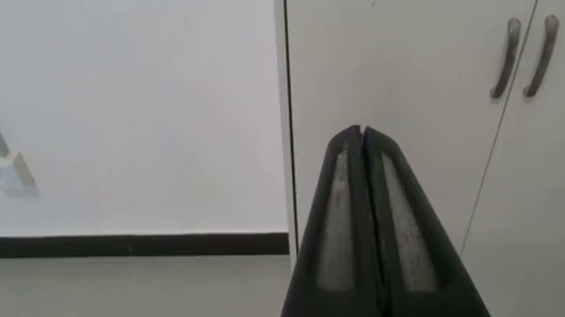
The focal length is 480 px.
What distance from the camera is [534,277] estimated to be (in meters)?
0.763

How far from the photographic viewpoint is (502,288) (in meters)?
0.786

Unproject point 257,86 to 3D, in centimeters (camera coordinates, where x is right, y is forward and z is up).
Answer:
(-4.3, 87.1, 12.9)

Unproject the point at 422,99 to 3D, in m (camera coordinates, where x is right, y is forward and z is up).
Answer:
(0.158, 0.538, 0.067)

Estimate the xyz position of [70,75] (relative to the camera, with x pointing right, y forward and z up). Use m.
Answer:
(-0.367, 0.876, 0.144)

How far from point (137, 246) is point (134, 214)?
100 millimetres

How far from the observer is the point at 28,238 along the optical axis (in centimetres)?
115.8

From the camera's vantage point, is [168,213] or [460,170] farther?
[168,213]

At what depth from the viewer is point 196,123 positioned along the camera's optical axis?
0.928m

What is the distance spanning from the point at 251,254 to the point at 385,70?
747mm

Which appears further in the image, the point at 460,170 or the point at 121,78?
the point at 121,78

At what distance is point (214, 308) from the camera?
1.072m

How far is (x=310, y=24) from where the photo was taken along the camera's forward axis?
0.479 meters

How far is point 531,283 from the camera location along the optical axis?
2.537 feet

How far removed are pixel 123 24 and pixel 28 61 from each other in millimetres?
187

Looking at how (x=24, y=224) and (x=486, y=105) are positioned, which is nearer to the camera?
(x=486, y=105)

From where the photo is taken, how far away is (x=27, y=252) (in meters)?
1.186

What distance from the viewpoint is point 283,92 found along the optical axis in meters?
0.518

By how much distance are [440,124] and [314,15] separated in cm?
20.4

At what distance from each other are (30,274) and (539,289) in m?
1.083

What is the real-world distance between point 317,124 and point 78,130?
57.7 centimetres
